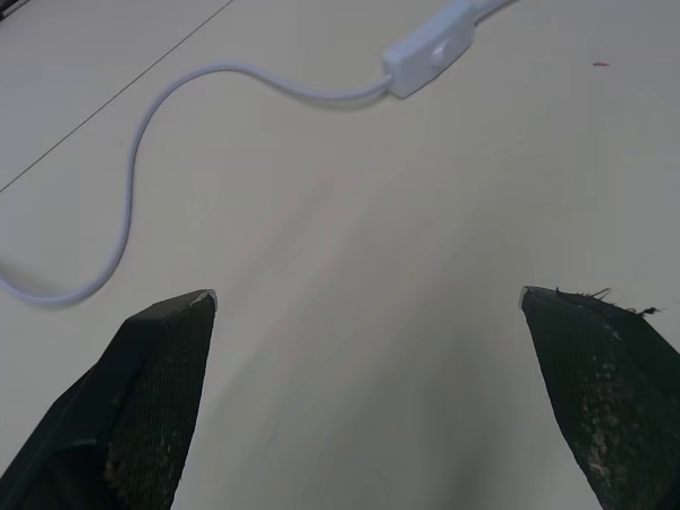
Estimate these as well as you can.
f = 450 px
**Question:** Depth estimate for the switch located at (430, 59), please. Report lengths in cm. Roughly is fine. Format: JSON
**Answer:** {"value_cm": 23}

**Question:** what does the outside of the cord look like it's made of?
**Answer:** White plastic or rubber

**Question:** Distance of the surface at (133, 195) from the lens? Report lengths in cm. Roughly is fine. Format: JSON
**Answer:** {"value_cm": 25}

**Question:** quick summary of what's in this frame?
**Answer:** A wrist camera view of two dark gripper fingers over a pale, flat surface, with a thin white cord and its inline switch running across the top.

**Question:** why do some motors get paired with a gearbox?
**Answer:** A reduction gearbox trades speed for more torque at the output.

